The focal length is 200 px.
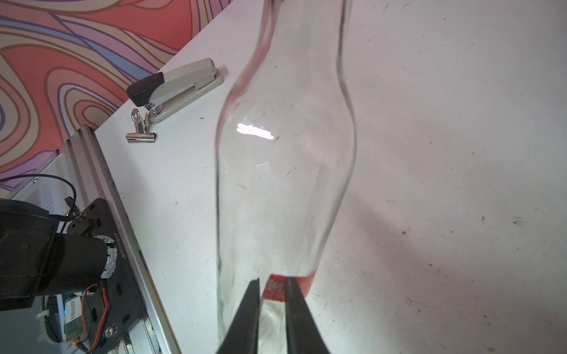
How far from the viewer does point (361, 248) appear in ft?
0.654

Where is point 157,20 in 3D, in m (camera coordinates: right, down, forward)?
(-0.241, -0.303, 0.413)

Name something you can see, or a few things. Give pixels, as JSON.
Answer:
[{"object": "red label", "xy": [275, 287]}]

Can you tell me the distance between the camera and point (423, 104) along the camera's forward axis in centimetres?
23.7

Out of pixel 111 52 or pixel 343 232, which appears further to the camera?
pixel 111 52

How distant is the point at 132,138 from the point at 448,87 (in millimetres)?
475

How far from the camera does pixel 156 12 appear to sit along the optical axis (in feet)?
1.331

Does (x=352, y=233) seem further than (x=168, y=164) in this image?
No

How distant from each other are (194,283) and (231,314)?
5.8cm

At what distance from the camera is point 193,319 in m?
0.221

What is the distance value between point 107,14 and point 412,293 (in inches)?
23.49

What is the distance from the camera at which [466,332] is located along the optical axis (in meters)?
0.158

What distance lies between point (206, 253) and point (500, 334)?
274 mm

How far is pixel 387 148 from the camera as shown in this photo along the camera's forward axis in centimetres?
22.9

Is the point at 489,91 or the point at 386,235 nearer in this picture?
the point at 386,235

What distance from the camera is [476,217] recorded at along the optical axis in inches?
7.19

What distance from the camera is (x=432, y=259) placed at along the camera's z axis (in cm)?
18.0

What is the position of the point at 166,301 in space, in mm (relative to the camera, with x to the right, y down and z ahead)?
(-127, 139, 237)
